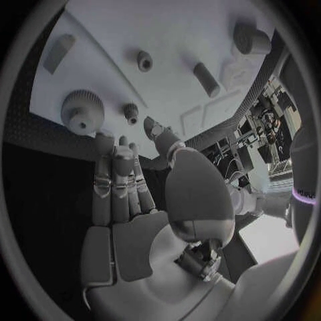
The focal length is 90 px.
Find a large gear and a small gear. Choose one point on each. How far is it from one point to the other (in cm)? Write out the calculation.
Large gear: at (81, 110), depth ≈ 7.4 cm
Small gear: at (130, 112), depth ≈ 11.5 cm
Difference in the image plane ≈ 4.9 cm
Depth difference = 11.5 - 7.4 = 4.1 cm
Straight-line distance = sqrt(difference in the image plane^2 + depth difference^2) = sqrt(4.9^2 + 4.1^2) = 6.4 cm
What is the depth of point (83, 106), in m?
0.073
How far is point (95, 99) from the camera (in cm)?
8.2
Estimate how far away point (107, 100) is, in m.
0.100
